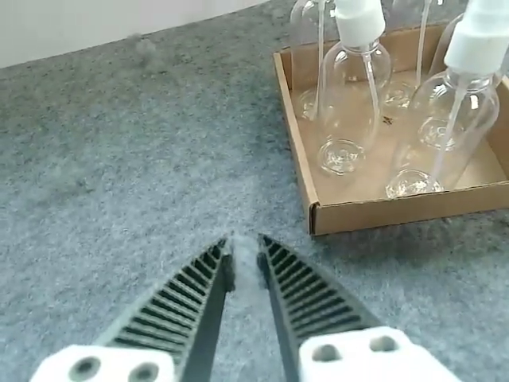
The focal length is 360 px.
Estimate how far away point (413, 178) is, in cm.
23.3
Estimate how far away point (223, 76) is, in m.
0.347
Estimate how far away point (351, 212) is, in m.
0.221
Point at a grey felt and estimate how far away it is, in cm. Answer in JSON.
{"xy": [135, 159], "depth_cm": 29.9}
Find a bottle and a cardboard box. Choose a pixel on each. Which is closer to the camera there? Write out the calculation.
Bottle: pixel (455, 107), depth ≈ 17.1 cm
Cardboard box: pixel (335, 208), depth ≈ 21.5 cm
Depths: 17.1 < 21.5
Closer: bottle
